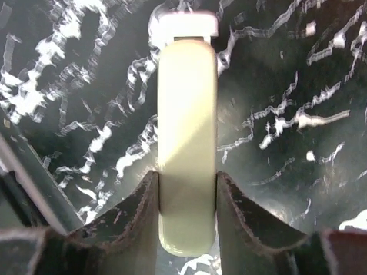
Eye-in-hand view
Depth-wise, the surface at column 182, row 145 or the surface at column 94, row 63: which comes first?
The surface at column 182, row 145.
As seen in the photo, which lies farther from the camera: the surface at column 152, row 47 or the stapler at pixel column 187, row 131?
The surface at column 152, row 47.
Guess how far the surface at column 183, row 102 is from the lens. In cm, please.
14.0 cm.
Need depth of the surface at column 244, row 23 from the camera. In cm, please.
23.0 cm.
